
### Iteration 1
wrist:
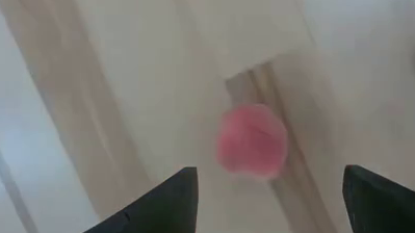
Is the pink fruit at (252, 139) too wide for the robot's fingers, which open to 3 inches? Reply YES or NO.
NO

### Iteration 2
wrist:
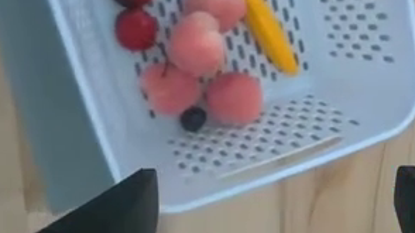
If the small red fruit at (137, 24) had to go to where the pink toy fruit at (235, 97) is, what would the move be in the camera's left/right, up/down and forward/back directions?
right by 2.0 inches, down by 1.5 inches and forward by 0.3 inches
